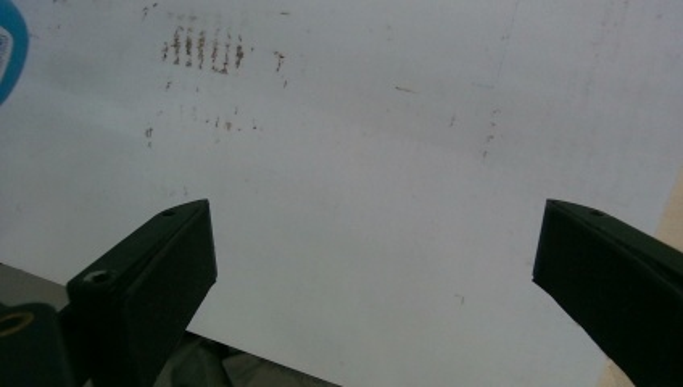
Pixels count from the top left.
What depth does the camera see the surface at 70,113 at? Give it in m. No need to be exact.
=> Estimated at 0.31 metres.
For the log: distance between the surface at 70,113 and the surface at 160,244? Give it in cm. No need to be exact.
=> That's roughly 32 centimetres.
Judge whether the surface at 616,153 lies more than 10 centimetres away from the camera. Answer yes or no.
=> yes
